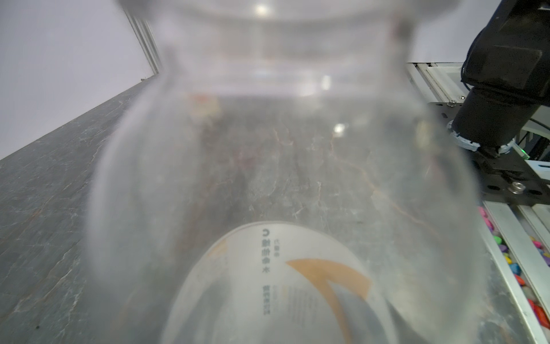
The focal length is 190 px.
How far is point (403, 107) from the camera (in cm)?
34.9
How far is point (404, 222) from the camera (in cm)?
19.4
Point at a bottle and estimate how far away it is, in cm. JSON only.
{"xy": [281, 214], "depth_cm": 21.2}
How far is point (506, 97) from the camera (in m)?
0.192
